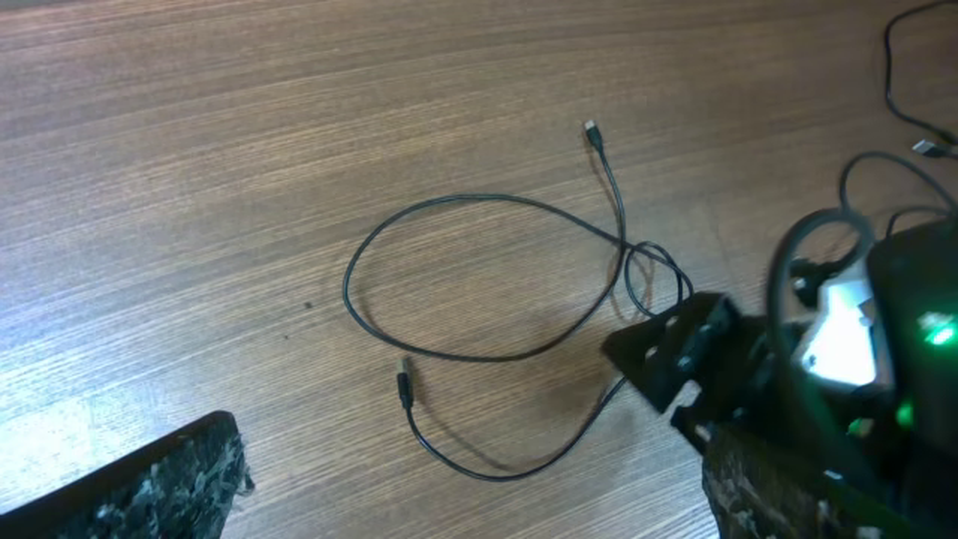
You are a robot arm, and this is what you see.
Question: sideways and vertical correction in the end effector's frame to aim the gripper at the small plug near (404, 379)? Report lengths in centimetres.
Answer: left: 5.2 cm and down: 14.4 cm

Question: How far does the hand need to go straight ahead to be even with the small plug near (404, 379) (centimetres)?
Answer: 19.9 cm

